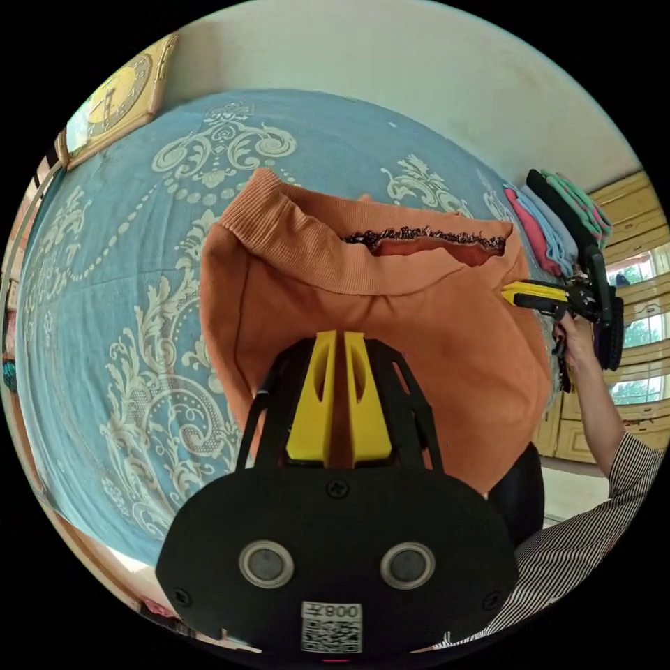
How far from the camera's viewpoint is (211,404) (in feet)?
0.607

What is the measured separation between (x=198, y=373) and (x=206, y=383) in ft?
0.050

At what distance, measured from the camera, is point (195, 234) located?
0.193m

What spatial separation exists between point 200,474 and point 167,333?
0.173 m

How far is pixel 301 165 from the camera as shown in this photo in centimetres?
24.7

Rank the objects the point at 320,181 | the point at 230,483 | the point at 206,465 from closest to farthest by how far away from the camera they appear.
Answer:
the point at 230,483 < the point at 206,465 < the point at 320,181

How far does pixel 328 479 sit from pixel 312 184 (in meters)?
0.349

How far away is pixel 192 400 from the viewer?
0.178 meters

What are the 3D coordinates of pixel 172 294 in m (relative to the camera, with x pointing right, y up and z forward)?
(-0.197, 0.054, 0.181)

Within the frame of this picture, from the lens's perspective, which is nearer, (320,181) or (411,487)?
(411,487)

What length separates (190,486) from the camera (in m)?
0.158

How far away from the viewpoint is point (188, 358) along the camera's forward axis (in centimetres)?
18.3

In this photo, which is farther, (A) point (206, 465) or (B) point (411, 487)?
(A) point (206, 465)

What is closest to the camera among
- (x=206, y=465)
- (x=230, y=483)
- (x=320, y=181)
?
(x=230, y=483)

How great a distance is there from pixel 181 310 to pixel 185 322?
1.6 cm

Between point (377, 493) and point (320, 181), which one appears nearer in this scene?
point (377, 493)

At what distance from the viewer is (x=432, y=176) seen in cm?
35.0

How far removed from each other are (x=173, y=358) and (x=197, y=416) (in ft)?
0.235

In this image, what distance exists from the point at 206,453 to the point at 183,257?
9.41 inches

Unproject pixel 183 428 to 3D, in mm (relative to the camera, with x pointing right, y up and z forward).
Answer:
(-177, -102, 169)

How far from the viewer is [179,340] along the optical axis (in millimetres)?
181

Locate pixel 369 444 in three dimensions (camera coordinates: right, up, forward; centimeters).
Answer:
(1.2, -3.8, 6.4)

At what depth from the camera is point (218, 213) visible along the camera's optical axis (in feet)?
0.678
